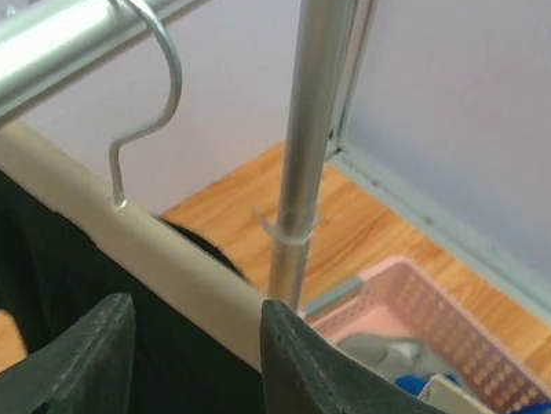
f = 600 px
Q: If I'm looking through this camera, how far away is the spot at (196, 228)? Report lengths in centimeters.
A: The depth is 79.2 cm.
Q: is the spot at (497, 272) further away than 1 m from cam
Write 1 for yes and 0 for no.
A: 0
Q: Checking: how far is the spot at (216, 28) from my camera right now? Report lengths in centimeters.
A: 67.2 cm from the camera.
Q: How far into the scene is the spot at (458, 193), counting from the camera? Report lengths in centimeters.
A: I'd say 88.7 cm.
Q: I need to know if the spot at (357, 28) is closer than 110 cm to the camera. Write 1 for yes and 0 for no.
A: 1
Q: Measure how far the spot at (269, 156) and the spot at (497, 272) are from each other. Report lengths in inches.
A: 13.8 in
